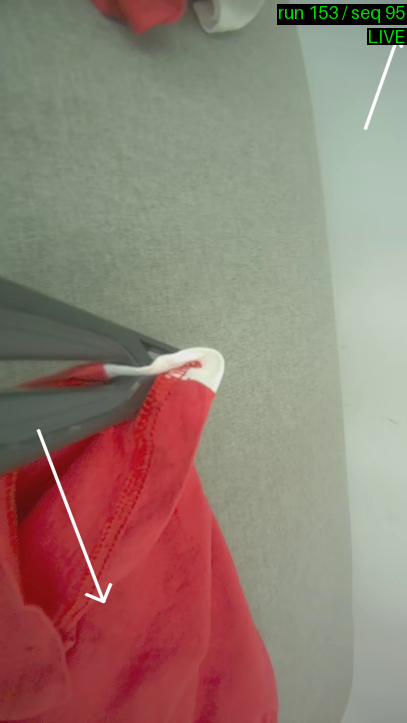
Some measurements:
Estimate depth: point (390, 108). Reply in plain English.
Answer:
The camera is 32.7 centimetres from point (390, 108).
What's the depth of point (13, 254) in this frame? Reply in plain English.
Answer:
It's about 10.8 centimetres away.
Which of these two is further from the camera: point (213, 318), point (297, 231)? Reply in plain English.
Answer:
Farther: point (297, 231)
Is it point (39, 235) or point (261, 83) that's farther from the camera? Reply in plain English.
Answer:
I think point (261, 83).
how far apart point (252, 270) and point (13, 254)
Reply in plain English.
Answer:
About 14.0 centimetres, straight-line.
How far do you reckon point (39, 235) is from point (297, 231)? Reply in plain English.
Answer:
Roughly 19.6 centimetres.
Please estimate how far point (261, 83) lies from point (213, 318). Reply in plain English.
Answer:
18.7 centimetres or so.
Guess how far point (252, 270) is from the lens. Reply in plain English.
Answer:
About 18.8 centimetres from the camera.
